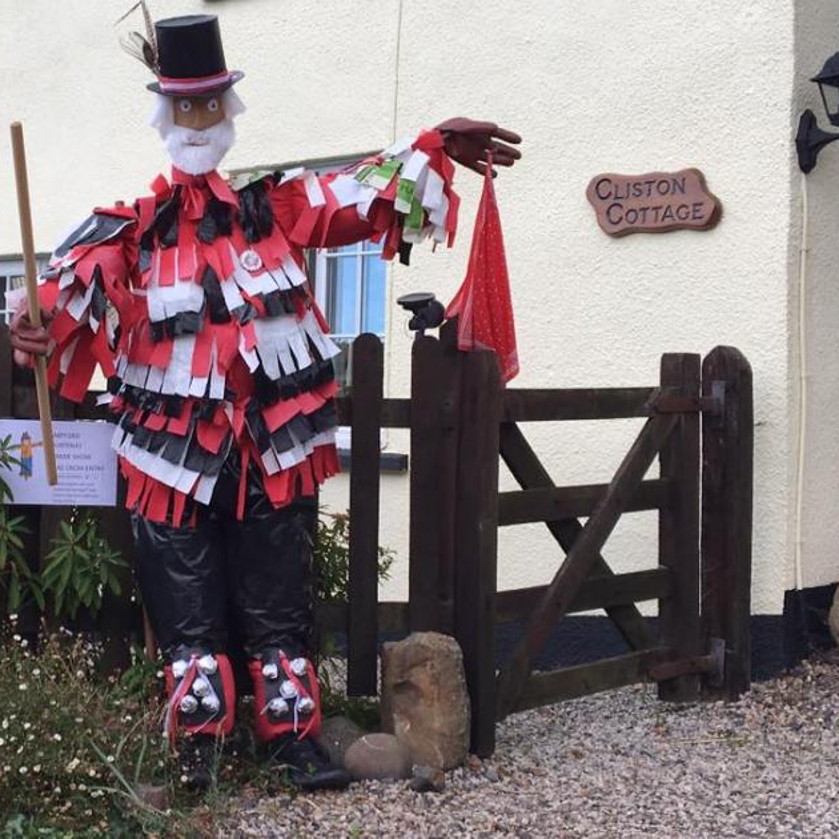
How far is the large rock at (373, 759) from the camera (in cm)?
427.0
